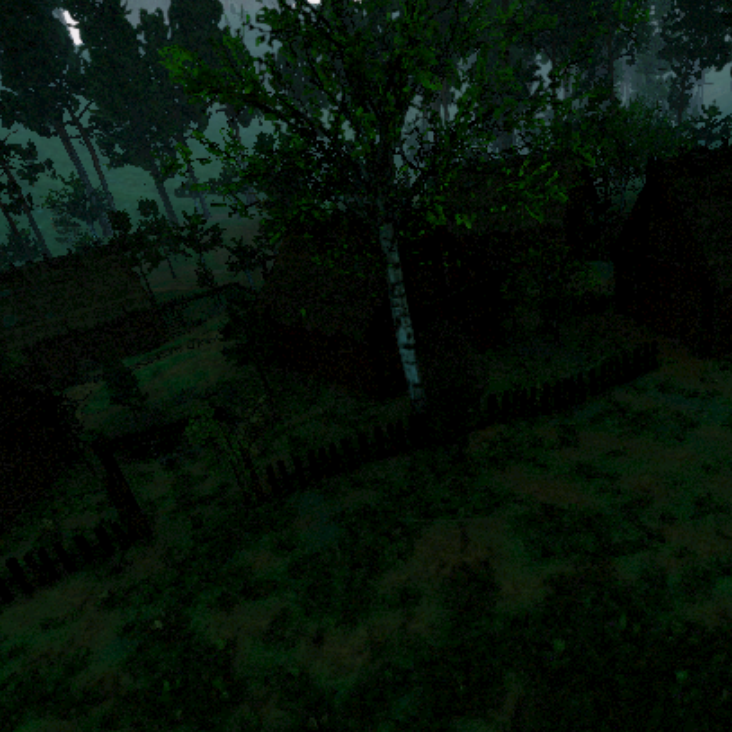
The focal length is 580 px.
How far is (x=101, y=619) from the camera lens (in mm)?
15406

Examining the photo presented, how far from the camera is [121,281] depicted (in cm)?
4785

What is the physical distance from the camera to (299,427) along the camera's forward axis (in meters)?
25.3

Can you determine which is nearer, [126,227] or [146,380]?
[146,380]

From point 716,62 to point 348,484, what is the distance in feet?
241

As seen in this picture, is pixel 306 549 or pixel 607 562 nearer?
pixel 607 562

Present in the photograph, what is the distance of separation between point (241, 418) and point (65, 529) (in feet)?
34.6

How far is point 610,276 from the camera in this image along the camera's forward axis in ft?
128

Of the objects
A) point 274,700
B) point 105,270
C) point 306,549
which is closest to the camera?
point 274,700

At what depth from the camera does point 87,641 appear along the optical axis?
14.7 meters

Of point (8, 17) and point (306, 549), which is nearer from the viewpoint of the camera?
point (306, 549)

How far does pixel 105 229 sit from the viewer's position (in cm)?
8625

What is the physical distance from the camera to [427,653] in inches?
449

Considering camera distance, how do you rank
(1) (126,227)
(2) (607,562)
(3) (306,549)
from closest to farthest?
(2) (607,562) < (3) (306,549) < (1) (126,227)

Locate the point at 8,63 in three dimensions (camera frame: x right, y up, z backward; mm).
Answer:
(-40478, 33847, -74756)

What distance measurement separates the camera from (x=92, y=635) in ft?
48.7

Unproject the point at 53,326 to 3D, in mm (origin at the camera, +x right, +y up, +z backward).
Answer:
(-22216, 2440, -44327)

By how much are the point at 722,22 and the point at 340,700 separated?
76.3 m

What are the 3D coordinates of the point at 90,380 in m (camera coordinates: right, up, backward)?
(-19.14, -1.37, -42.73)

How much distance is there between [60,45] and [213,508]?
3311 inches

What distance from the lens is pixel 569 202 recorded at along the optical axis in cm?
4248

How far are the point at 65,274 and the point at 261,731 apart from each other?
43735 mm

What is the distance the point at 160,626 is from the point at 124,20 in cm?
7909
